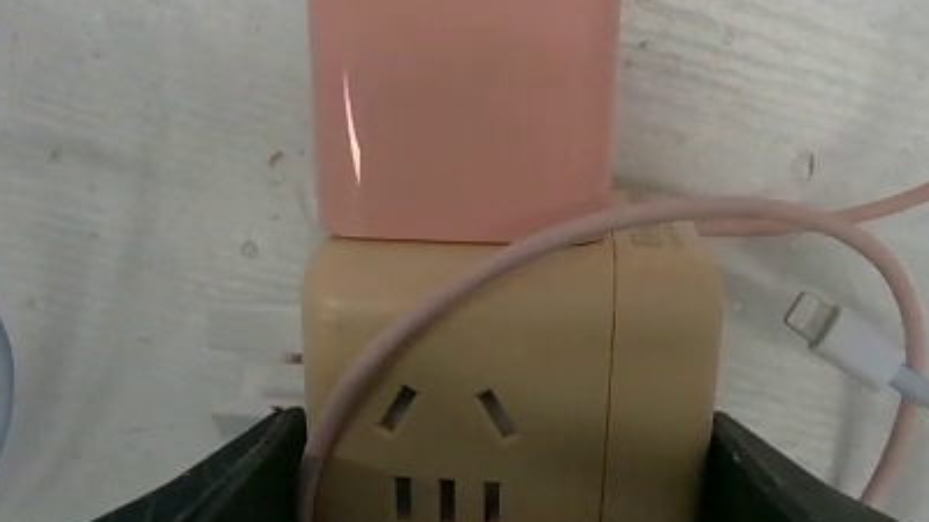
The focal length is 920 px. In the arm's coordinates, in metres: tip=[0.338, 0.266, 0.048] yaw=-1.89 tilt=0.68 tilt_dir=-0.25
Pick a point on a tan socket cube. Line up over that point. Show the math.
Tan socket cube: pixel (502, 428)
Where the gripper would land: (500, 435)
Offset right in the image: about 0.002 m
Offset up in the image: about 0.008 m
Image right, in the arm's axes = (cos(yaw), sin(yaw)) = (cos(-1.89), sin(-1.89)) = (-0.314, -0.949)
Image up, in the arm's axes = (-sin(yaw), cos(yaw)) = (0.949, -0.314)
Move = offset right * image right + offset up * image up = 0.002 * (-0.314, -0.949) + 0.008 * (0.949, -0.314) = (0.007, -0.004) m
Target = tip + move = (0.338, 0.266) + (0.007, -0.004) = (0.345, 0.262) m
Distance to move = sqrt(0.007^2 + (-0.004)^2) = 0.008 m
Lined up before the move (within 0.02 m)? 0.008 < 0.02, so yes
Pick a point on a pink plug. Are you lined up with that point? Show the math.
Pink plug: pixel (467, 68)
Where the gripper would land: (500, 435)
Offset right in the image: about -0.003 m
Offset up in the image: about 0.057 m
Image right, in the arm's axes = (cos(yaw), sin(yaw)) = (cos(-1.89), sin(-1.89)) = (-0.314, -0.949)
Image up, in the arm's axes = (-sin(yaw), cos(yaw)) = (0.949, -0.314)
Move = offset right * image right + offset up * image up = -0.003 * (-0.314, -0.949) + 0.057 * (0.949, -0.314) = (0.055, -0.015) m
Target = tip + move = (0.338, 0.266) + (0.055, -0.015) = (0.393, 0.251) m
Distance to move = sqrt(0.055^2 + (-0.015)^2) = 0.057 m
Lined up (within 0.02 m)? 0.057 >= 0.02, so no
